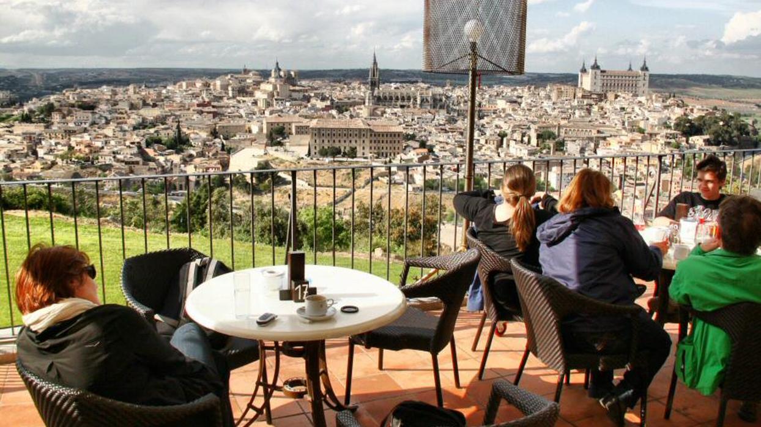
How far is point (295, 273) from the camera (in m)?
2.54
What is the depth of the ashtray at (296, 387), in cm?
285.1
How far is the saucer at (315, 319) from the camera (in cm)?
231.8
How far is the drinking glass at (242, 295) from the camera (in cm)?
248.4
